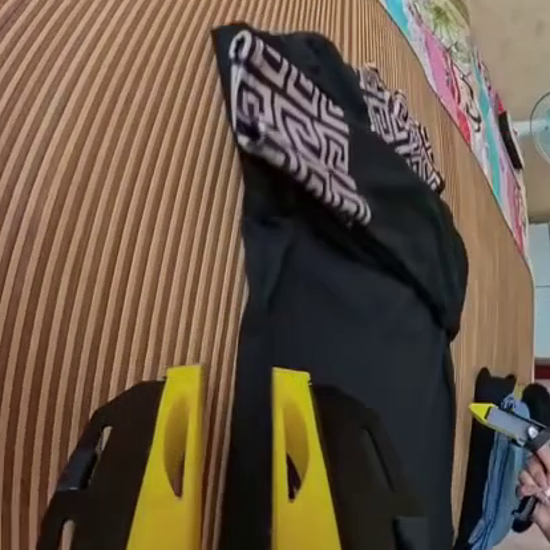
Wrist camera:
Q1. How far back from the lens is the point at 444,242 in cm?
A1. about 49.2 cm

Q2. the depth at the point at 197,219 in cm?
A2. about 21.8 cm

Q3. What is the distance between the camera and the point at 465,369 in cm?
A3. about 58.2 cm

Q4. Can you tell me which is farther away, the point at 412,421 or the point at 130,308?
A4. the point at 412,421

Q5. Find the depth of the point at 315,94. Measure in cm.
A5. about 30.2 cm

